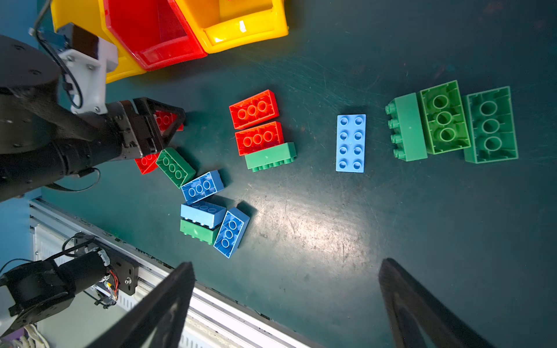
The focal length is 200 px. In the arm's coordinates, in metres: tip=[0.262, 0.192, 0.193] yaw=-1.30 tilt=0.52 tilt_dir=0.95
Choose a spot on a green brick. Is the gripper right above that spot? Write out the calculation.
Green brick: pixel (488, 105)
Going straight down, the gripper lands at: (322, 193)
Error right in the image ≈ 0.158 m
Error up in the image ≈ 0.094 m
Image right, in the arm's axes = (cos(yaw), sin(yaw)) = (cos(-1.30), sin(-1.30)) = (0.267, -0.964)
Image up, in the arm's axes = (-sin(yaw), cos(yaw)) = (0.964, 0.267)
Move = error right × image right + error up × image up = 0.158 × (0.267, -0.964) + 0.094 × (0.964, 0.267) = (0.133, -0.127) m
New position = tip + move = (0.262, 0.192) + (0.133, -0.127) = (0.395, 0.065) m
Length of the move = √(0.133² + (-0.127)²) = 0.184 m
Lined up (within 0.02 m)? 0.184 ≥ 0.02, so no
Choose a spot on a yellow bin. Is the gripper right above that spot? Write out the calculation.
Yellow bin: pixel (227, 23)
Going straight down, the gripper lands at: (322, 193)
Error right in the image ≈ -0.112 m
Error up in the image ≈ 0.200 m
Image right, in the arm's axes = (cos(yaw), sin(yaw)) = (cos(-1.30), sin(-1.30)) = (0.267, -0.964)
Image up, in the arm's axes = (-sin(yaw), cos(yaw)) = (0.964, 0.267)
Move = error right × image right + error up × image up = -0.112 × (0.267, -0.964) + 0.200 × (0.964, 0.267) = (0.163, 0.161) m
New position = tip + move = (0.262, 0.192) + (0.163, 0.161) = (0.425, 0.353) m
Length of the move = √(0.163² + 0.161²) = 0.229 m
Lined up (within 0.02 m)? 0.229 ≥ 0.02, so no
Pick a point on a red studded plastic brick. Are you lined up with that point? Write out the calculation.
Red studded plastic brick: pixel (262, 137)
Going straight down, the gripper lands at: (322, 193)
Error right in the image ≈ -0.079 m
Error up in the image ≈ 0.072 m
Image right, in the arm's axes = (cos(yaw), sin(yaw)) = (cos(-1.30), sin(-1.30)) = (0.267, -0.964)
Image up, in the arm's axes = (-sin(yaw), cos(yaw)) = (0.964, 0.267)
Move = error right × image right + error up × image up = -0.079 × (0.267, -0.964) + 0.072 × (0.964, 0.267) = (0.048, 0.095) m
New position = tip + move = (0.262, 0.192) + (0.048, 0.095) = (0.310, 0.287) m
Length of the move = √(0.048² + 0.095²) = 0.106 m
Lined up (within 0.02 m)? 0.106 ≥ 0.02, so no
